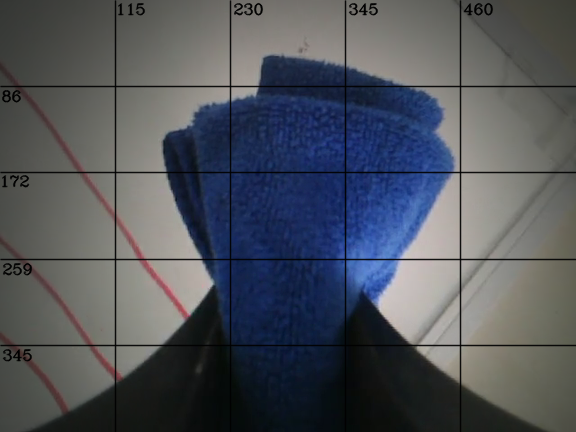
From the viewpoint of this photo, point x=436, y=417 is 6 cm away.
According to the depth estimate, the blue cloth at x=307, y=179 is 9 cm from the camera.
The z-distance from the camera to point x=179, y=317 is 17 cm.
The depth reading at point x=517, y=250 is 19 cm.
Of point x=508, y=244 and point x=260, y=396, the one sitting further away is point x=508, y=244.
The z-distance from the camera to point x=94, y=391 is 16 cm.
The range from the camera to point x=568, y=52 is 20 cm.
